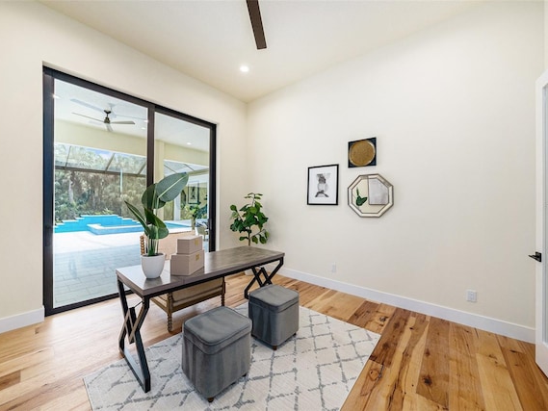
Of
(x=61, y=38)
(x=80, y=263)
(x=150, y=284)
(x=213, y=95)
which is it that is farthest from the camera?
(x=213, y=95)

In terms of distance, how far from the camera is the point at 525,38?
2136mm

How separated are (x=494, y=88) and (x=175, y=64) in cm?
389

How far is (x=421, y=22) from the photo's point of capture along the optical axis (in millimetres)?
2562

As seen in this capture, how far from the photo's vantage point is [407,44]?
9.04ft

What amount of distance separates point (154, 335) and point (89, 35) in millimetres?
3414

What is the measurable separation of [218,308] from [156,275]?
20.8 inches

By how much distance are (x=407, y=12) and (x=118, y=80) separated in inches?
136

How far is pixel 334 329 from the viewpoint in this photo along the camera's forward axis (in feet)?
7.40

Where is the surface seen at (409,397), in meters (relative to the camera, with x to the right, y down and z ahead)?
(0.88, 1.25, 1.48)

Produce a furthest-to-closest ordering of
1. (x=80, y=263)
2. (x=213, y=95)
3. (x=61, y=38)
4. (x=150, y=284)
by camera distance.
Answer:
1. (x=213, y=95)
2. (x=80, y=263)
3. (x=61, y=38)
4. (x=150, y=284)

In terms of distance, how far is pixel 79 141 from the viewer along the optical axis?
271cm

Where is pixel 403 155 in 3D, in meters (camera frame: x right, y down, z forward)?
(1.57, -0.61, 2.76)

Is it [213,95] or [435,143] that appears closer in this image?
[435,143]

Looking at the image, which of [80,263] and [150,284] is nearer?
[150,284]

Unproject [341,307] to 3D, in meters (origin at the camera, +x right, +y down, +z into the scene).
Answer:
(0.82, 1.25, 2.77)

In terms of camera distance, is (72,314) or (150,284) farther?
(72,314)

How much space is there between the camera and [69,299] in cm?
261

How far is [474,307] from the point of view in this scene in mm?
2357

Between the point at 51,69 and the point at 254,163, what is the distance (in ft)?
9.53

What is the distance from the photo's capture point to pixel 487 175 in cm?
229

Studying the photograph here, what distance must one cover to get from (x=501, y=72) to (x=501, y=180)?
3.46 feet

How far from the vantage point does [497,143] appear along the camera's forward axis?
2.24 meters
